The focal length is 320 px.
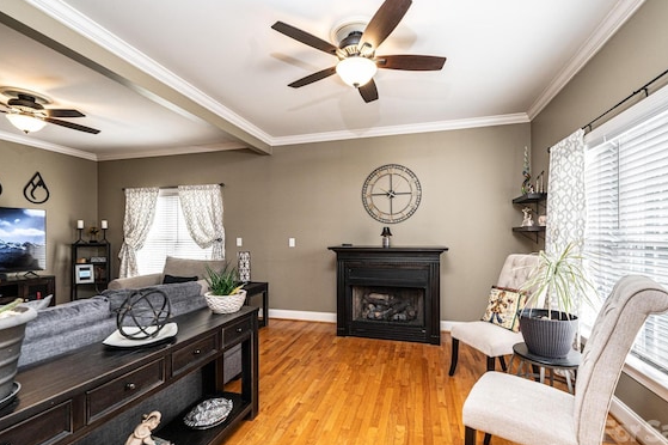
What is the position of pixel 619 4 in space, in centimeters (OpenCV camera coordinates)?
(179, -136, 201)

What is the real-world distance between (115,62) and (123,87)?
0.84m

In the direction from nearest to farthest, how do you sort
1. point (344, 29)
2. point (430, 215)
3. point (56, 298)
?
point (344, 29) → point (430, 215) → point (56, 298)

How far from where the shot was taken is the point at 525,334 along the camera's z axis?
179cm

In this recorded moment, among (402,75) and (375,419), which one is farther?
(402,75)

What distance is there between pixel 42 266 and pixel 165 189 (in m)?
1.97

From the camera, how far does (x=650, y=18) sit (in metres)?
1.83

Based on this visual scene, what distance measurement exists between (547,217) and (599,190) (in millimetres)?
514

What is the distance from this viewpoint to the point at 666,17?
1711 millimetres

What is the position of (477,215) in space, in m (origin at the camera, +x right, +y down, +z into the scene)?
(1.80, -0.07, 3.94)

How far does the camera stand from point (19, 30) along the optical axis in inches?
78.8

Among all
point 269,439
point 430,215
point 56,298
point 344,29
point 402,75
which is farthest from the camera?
point 56,298

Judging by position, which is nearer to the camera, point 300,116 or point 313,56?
point 313,56

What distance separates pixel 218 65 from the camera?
2.79m

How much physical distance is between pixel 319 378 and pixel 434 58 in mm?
2639

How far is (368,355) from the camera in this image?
323 cm

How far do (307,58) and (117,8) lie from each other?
129 centimetres

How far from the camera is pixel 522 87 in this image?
314cm

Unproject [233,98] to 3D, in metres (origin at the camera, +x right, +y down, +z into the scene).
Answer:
(-1.05, -1.30, 3.44)

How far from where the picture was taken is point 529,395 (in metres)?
1.50

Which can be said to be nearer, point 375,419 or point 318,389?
point 375,419

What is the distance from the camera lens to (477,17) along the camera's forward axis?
2.17 m

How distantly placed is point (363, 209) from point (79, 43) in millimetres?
3169
